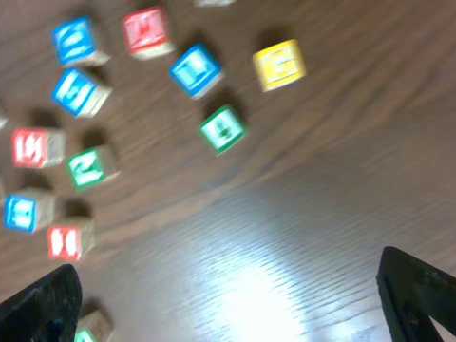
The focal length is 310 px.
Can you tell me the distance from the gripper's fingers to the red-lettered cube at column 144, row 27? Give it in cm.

22.3 centimetres

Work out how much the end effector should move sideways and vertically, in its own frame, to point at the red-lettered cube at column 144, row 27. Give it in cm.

left 6.2 centimetres and up 7.3 centimetres

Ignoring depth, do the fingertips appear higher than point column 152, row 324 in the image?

yes

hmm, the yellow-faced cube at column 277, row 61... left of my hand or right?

right

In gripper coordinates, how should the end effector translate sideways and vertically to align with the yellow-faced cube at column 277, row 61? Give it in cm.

right 4.5 centimetres and up 4.8 centimetres

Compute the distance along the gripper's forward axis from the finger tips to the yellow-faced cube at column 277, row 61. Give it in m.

0.184 metres

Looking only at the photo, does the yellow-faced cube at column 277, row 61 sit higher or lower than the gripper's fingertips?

higher

